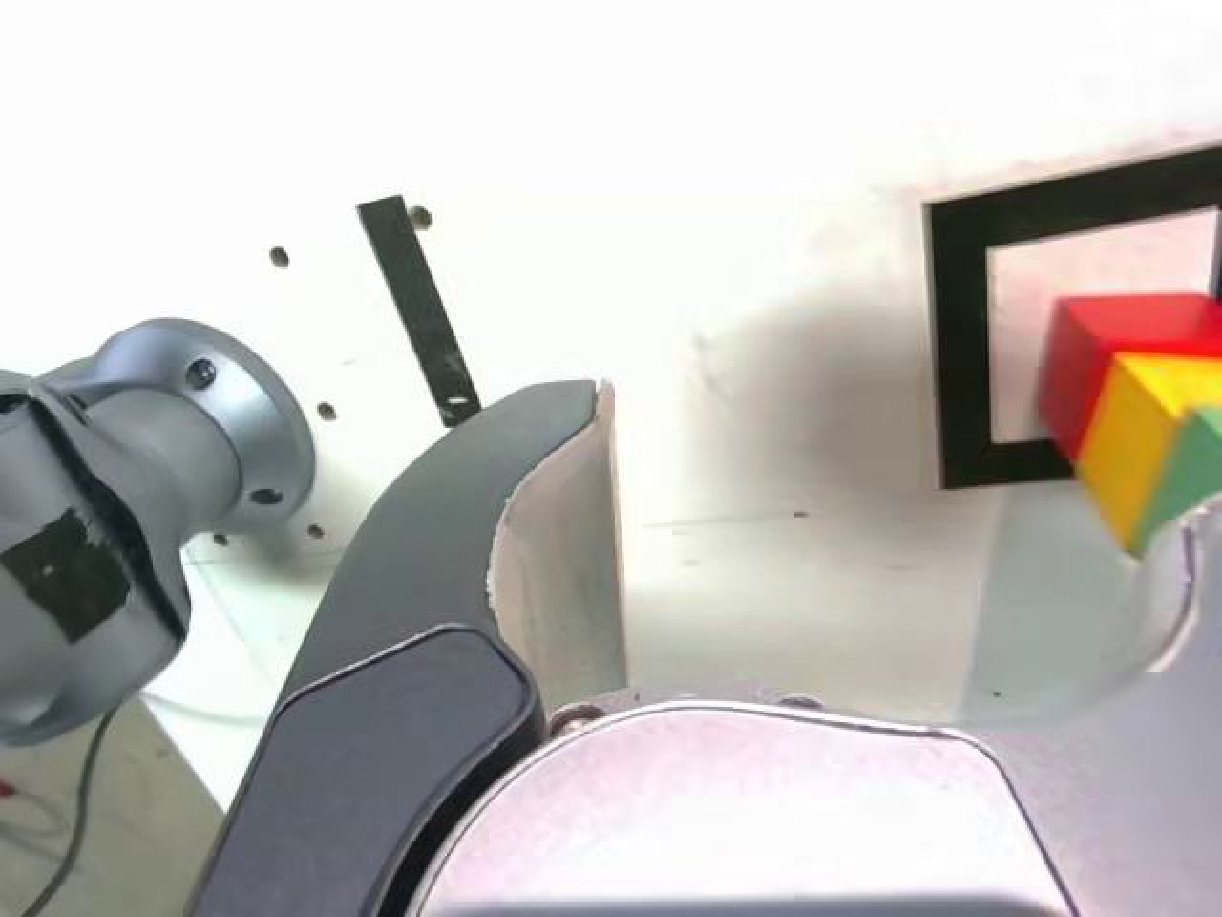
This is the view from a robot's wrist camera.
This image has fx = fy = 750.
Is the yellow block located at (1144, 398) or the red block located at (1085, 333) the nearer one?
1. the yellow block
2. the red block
1

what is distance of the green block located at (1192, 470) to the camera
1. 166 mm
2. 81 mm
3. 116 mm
1

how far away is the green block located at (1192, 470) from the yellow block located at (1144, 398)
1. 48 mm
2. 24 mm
2

